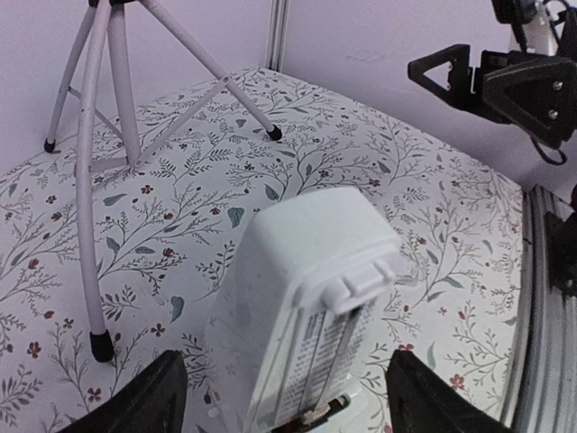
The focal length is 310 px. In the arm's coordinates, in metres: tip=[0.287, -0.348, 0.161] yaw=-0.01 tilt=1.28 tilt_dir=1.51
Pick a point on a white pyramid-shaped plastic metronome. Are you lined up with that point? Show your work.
White pyramid-shaped plastic metronome: pixel (287, 334)
Where the gripper would land if lowered straight down: (287, 368)
Error right in the image ≈ -0.003 m
Error up in the image ≈ 0.002 m
Image right, in the arm's axes = (cos(yaw), sin(yaw)) = (cos(-0.01), sin(-0.01)) = (1.000, -0.010)
Image up, in the arm's axes = (-sin(yaw), cos(yaw)) = (0.010, 1.000)
Move = error right · image right + error up · image up = -0.003 · (1.000, -0.010) + 0.002 · (0.010, 1.000) = (-0.003, 0.002) m
Target = tip + move = (0.287, -0.348) + (-0.003, 0.002) = (0.284, -0.346) m
Length of the move = √((-0.003)² + 0.002²) = 0.004 m
Lined up (within 0.02 m)? 0.004 < 0.02, so yes
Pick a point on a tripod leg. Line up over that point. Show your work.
Tripod leg: pixel (78, 44)
Where the gripper would land if lowered straight down: (287, 368)
Error right in the image ≈ -0.235 m
Error up in the image ≈ 0.274 m
Image right, in the arm's axes = (cos(yaw), sin(yaw)) = (cos(-0.01), sin(-0.01)) = (1.000, -0.010)
Image up, in the arm's axes = (-sin(yaw), cos(yaw)) = (0.010, 1.000)
Move = error right · image right + error up · image up = -0.235 · (1.000, -0.010) + 0.274 · (0.010, 1.000) = (-0.232, 0.276) m
Target = tip + move = (0.287, -0.348) + (-0.232, 0.276) = (0.055, -0.072) m
Length of the move = √((-0.232)² + 0.276²) = 0.361 m
Lined up before the move (within 0.02 m)? 0.361 ≥ 0.02, so no
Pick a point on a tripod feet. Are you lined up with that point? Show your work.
Tripod feet: pixel (101, 343)
Where the gripper would land if lowered straight down: (287, 368)
Error right in the image ≈ -0.130 m
Error up in the image ≈ 0.045 m
Image right, in the arm's axes = (cos(yaw), sin(yaw)) = (cos(-0.01), sin(-0.01)) = (1.000, -0.010)
Image up, in the arm's axes = (-sin(yaw), cos(yaw)) = (0.010, 1.000)
Move = error right · image right + error up · image up = -0.130 · (1.000, -0.010) + 0.045 · (0.010, 1.000) = (-0.130, 0.046) m
Target = tip + move = (0.287, -0.348) + (-0.130, 0.046) = (0.157, -0.302) m
Length of the move = √((-0.130)² + 0.046²) = 0.138 m
Lined up (within 0.02 m)? 0.138 ≥ 0.02, so no
